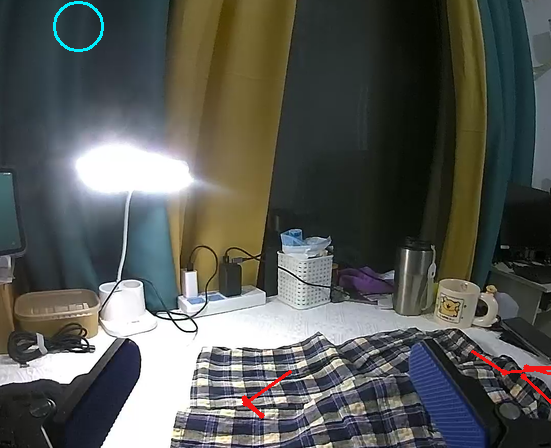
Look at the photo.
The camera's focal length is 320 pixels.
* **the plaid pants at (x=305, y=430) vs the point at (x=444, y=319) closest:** the plaid pants at (x=305, y=430)
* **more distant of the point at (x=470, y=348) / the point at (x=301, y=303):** the point at (x=301, y=303)
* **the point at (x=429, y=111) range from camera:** 948 millimetres
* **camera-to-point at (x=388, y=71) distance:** 908 millimetres
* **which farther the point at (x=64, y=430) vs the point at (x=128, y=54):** the point at (x=128, y=54)
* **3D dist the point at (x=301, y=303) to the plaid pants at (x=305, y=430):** 407 millimetres
